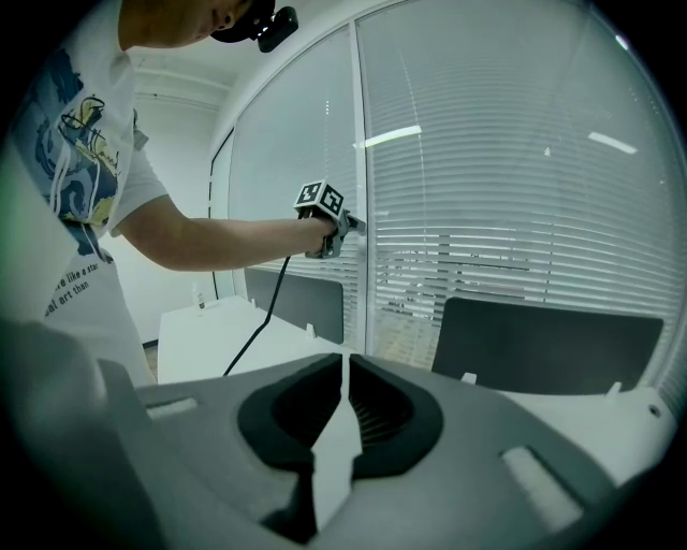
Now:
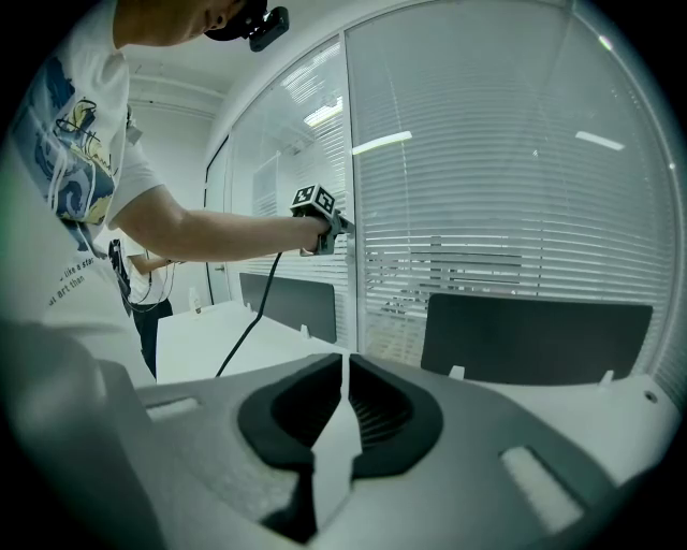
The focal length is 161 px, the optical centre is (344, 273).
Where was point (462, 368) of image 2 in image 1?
[474, 376]
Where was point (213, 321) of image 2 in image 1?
[217, 318]
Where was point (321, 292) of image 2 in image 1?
[329, 291]
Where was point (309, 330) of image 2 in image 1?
[315, 329]
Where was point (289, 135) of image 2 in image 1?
[296, 127]
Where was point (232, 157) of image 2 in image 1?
[237, 149]
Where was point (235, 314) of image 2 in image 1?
[240, 310]
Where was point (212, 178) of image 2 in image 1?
[216, 171]
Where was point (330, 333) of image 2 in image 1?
[337, 333]
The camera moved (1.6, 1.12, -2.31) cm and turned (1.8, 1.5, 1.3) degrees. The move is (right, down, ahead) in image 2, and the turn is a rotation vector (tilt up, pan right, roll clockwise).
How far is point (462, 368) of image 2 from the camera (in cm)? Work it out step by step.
Same point in image 1: (474, 376)
Lens distortion: too large to triangulate
Estimated depth ~ 33.9 cm
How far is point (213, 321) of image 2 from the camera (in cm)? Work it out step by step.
Same point in image 1: (217, 318)
Lens distortion: too large to triangulate
Estimated depth ~ 74.1 cm
